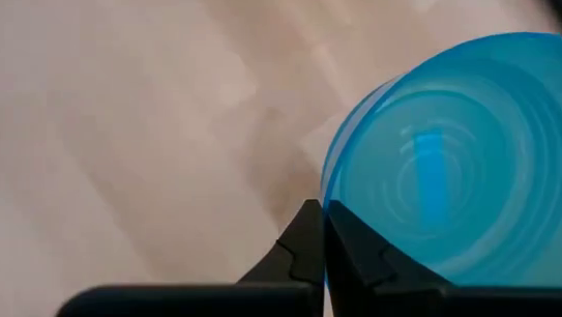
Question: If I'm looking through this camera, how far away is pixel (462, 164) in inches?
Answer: approx. 5.2 inches

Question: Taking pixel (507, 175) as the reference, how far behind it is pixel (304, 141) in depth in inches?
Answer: approx. 4.8 inches

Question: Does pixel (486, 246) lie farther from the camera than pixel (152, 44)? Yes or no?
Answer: no

